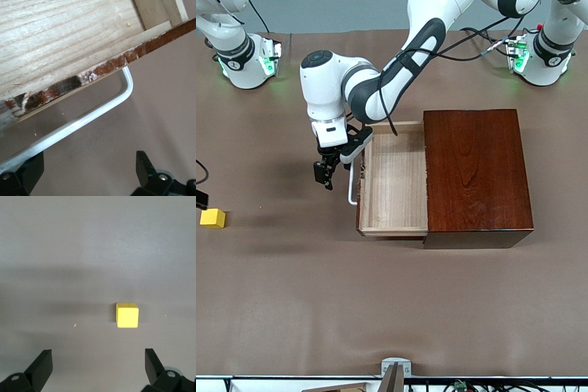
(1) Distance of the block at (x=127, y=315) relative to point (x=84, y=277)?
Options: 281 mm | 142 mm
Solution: 142 mm
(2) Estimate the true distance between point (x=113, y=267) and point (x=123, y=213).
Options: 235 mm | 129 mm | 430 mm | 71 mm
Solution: 129 mm
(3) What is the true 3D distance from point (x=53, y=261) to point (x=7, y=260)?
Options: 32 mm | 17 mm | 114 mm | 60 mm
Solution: 114 mm
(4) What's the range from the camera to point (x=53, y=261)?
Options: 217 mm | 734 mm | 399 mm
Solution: 399 mm
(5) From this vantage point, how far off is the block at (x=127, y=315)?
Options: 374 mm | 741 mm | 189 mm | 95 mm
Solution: 374 mm
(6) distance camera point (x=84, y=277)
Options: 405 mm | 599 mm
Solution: 405 mm
